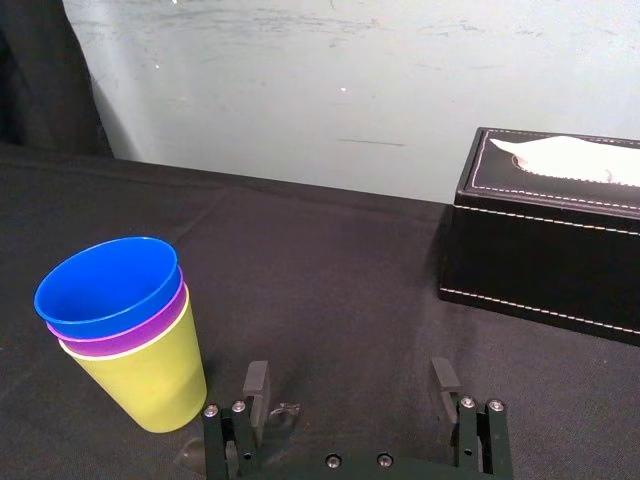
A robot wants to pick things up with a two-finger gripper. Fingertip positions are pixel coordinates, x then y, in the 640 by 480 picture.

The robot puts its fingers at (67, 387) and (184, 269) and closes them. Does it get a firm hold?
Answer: Yes

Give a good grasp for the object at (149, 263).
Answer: [[38, 361], [206, 281]]

